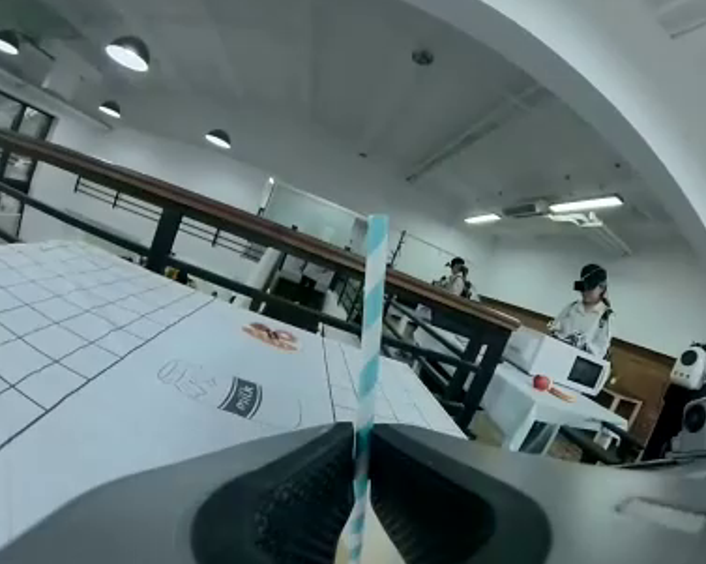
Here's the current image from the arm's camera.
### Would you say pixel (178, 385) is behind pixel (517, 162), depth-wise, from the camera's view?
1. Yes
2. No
2.

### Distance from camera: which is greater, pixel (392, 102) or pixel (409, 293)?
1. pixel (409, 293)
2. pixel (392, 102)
2.

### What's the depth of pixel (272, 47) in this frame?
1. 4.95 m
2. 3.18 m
2.

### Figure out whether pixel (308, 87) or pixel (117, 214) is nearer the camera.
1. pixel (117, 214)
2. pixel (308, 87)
2.

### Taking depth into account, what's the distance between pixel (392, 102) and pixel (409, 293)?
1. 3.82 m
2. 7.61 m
1.

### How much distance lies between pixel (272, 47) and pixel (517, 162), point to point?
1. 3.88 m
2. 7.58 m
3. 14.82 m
1.

